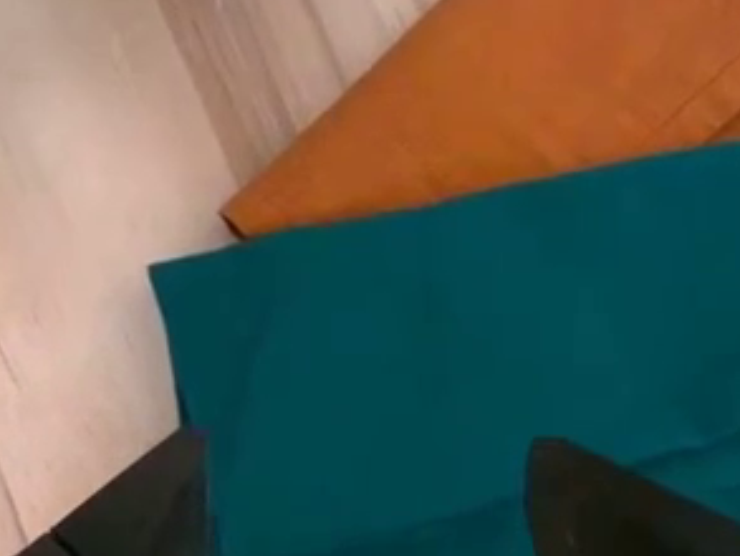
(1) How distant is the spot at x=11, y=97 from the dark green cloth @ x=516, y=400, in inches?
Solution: around 8 inches
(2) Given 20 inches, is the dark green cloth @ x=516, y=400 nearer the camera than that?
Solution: yes
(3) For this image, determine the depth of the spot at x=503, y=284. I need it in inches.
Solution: around 11 inches
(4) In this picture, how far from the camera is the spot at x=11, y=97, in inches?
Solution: around 11 inches
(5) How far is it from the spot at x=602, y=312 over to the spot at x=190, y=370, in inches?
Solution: around 5 inches
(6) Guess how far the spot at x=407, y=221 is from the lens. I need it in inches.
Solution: around 11 inches
